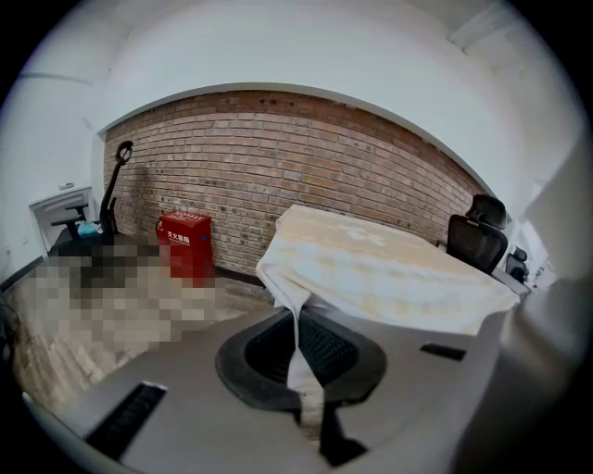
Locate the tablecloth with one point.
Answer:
(305, 371)

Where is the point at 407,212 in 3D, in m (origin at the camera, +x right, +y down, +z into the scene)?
(0.850, -0.190, 0.901)

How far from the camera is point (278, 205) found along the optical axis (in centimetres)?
93.7

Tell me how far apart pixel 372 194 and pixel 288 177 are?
587 millimetres

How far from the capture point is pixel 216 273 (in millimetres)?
1166

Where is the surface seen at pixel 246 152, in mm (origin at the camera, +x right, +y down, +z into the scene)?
(-331, -565, 818)

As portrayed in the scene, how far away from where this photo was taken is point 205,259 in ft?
3.33

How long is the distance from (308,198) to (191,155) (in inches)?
37.09

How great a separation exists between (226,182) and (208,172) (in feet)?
0.55

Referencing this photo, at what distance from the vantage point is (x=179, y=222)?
0.81m

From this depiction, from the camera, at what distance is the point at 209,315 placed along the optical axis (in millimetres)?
798

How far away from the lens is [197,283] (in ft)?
3.34

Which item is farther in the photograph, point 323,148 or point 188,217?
point 188,217

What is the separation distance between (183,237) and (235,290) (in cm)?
57.8

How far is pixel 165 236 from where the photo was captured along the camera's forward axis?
33.70 inches

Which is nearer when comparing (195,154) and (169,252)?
(195,154)

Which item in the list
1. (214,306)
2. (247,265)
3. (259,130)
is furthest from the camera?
(247,265)

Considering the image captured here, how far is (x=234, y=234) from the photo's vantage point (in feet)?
3.38
